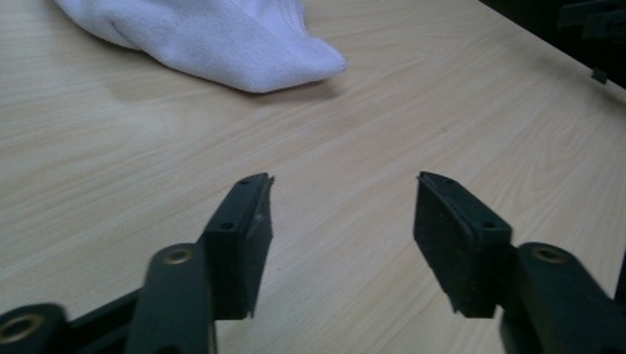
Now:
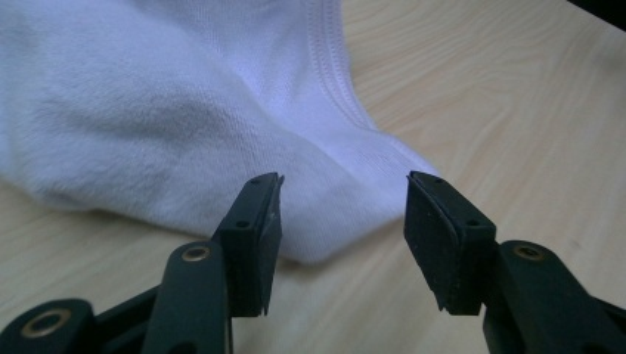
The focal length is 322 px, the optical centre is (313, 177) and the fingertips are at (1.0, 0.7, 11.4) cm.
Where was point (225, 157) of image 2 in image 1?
[209, 21]
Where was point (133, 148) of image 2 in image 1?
[155, 8]
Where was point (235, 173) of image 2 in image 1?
[213, 30]
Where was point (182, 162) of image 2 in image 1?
[183, 25]
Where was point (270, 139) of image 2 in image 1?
[237, 13]
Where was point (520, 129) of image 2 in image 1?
[427, 70]
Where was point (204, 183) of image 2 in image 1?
[195, 35]
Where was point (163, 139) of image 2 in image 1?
[173, 7]
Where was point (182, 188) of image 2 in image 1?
[181, 40]
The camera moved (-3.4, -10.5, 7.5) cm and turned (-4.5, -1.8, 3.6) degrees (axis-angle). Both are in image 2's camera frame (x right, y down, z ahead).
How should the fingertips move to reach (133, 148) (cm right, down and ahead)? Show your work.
In image 1: (155, 8)
Lens distortion: small
Corrected for the turn = (155, 8) rotated by (4.5, 1.8, -3.6) degrees = (149, -12)
Shift in y = -12 − 148 = -160 px
Pixels from centre = -12 − 177 = -189 px
Depth = (focal length × move down − pixels from centre × move ahead) ÷ shift = (322 × (-10.5) − (-189) × 7.5) ÷ (-160) = (-3381 − (-1417.5)) ÷ (-160) = -1963.5 ÷ (-160) = 12.3 cm
Right of the camera = (x − centre x) × depth ÷ focal length = (133 − 313) × 12.3 ÷ 322 = -6.9 cm
Down from the camera = (y − centre y) × depth ÷ focal length = (148 − 177) × 12.3 ÷ 322 = -1.1 cm
From the fingertips = (right, down, depth) − fingertips = (-6.9, -1.1, 12.3) − (1.0, 0.7, 11.4) = (-7.9, -1.8, 0.9) cm
Between the fingers? no
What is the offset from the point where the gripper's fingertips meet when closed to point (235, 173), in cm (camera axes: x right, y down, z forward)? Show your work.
In image 1: (213, 30)
Lens distortion: small
Corrected for the turn = (213, 30) rotated by (4.5, 1.8, -3.6) degrees = (210, 6)
Shift in y = 6 − 173 = -167 px
Pixels from centre = 6 − 177 = -171 px
Depth = (focal length × move down − pixels from centre × move ahead) ÷ shift = (322 × (-10.5) − (-171) × 7.5) ÷ (-167) = (-3381 − (-1282.5)) ÷ (-167) = -2098.5 ÷ (-167) = 12.6 cm
Right of the camera = (x − centre x) × depth ÷ focal length = (235 − 313) × 12.6 ÷ 322 = -3.1 cm
Down from the camera = (y − centre y) × depth ÷ focal length = (173 − 177) × 12.6 ÷ 322 = -0.2 cm
From the fingertips = (right, down, depth) − fingertips = (-3.1, -0.2, 12.6) − (1.0, 0.7, 11.4) = (-4.1, -0.9, 1.2) cm
Between the fingers? maybe
